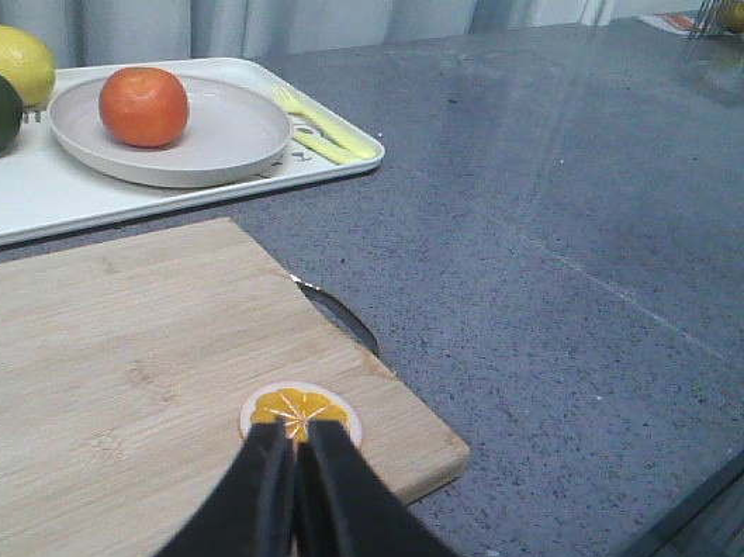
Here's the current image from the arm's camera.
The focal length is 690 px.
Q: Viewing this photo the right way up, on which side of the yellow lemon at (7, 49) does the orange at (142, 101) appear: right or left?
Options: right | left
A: right
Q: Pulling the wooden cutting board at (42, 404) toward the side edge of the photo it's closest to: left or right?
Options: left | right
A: left
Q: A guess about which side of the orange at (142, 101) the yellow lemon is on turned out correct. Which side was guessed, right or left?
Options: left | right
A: left
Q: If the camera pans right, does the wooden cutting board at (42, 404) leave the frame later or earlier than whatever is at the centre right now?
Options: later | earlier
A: earlier
